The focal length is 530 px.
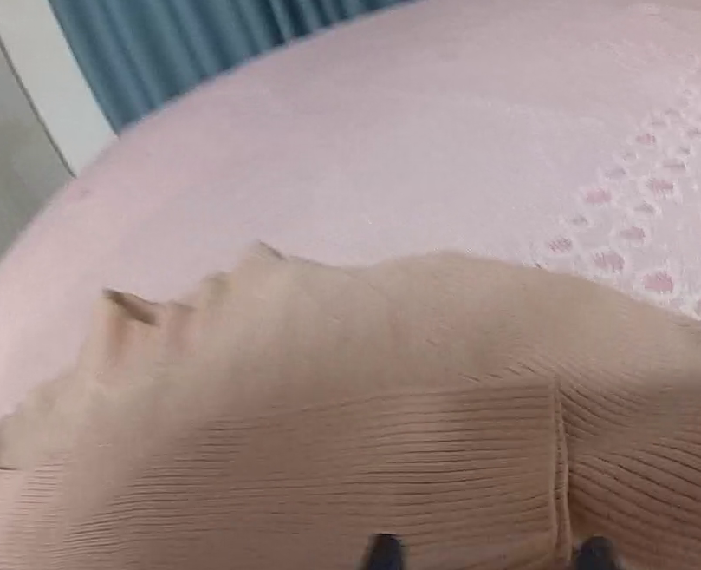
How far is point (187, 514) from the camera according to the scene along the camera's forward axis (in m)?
0.183

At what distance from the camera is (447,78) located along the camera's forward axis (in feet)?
1.653

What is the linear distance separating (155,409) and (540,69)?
413 mm

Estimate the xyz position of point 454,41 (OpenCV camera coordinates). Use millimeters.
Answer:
(113, -323, 643)

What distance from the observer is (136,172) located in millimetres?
782

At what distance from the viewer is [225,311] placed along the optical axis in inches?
11.12

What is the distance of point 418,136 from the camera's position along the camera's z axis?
1.307 feet

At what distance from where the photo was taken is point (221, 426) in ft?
0.699

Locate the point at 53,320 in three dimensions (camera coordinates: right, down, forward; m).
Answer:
(-0.290, 0.015, 0.461)

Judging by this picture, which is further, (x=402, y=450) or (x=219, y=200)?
(x=219, y=200)

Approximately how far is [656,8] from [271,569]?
2.464 feet

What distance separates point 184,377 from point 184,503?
79 millimetres

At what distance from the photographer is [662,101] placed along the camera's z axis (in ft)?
1.061

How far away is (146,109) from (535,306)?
216.8cm

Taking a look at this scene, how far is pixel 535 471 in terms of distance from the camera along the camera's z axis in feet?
0.435

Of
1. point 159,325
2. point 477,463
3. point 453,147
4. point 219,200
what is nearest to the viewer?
point 477,463

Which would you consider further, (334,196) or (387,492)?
(334,196)
